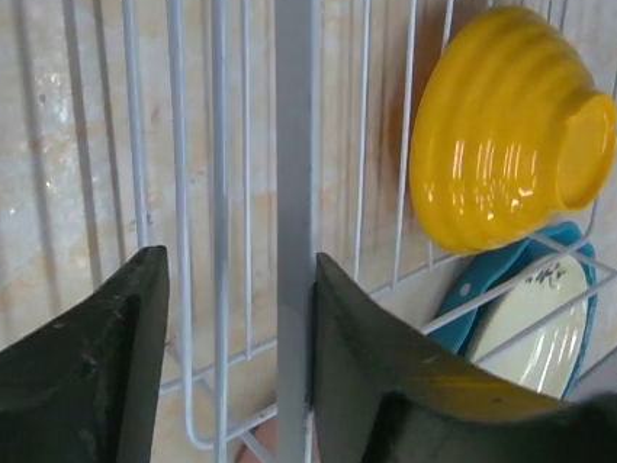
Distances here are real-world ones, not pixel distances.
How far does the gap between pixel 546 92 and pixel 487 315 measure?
0.157m

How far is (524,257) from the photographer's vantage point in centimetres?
40.3

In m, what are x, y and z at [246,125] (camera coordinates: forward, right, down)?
(0.249, -0.025, -0.043)

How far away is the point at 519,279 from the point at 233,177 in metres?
0.210

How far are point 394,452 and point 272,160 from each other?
0.207 metres

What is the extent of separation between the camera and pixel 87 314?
0.321 ft

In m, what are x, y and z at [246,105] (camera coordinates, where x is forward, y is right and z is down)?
(0.246, -0.025, -0.050)

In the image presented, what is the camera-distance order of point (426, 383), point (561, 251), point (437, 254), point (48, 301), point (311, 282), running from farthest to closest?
point (561, 251) > point (437, 254) > point (48, 301) > point (311, 282) > point (426, 383)

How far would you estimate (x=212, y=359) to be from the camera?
27.5 centimetres

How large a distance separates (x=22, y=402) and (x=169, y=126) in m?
0.176

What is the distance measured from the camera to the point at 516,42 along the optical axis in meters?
0.272

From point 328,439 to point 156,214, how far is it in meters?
0.143

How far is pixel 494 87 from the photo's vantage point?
0.269m

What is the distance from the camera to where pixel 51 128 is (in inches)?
7.63

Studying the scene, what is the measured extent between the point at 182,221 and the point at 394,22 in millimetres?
141

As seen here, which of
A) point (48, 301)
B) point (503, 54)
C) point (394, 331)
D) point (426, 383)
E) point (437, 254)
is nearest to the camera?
point (426, 383)

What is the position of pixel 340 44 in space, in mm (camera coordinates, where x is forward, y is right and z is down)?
(274, 14, -82)

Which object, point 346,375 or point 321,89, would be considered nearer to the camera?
point 346,375

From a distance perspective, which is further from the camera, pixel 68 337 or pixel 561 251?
pixel 561 251

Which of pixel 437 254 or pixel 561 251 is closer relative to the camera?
pixel 437 254

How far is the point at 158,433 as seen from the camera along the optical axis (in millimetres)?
267

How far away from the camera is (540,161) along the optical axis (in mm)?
280

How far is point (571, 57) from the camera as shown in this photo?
0.925 ft
